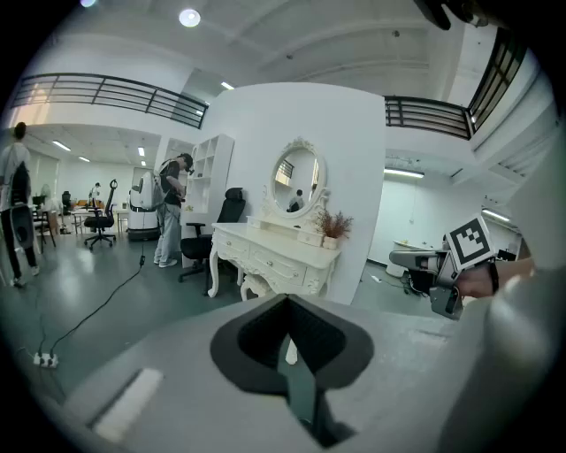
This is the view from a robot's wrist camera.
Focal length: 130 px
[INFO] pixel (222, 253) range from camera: 100.9 centimeters
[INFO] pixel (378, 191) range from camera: 78.5 centimeters
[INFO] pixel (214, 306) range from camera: 105.9 centimeters
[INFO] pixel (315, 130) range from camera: 100.8 centimeters
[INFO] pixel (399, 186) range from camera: 238.3 centimeters
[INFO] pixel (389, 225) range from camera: 264.9 centimeters
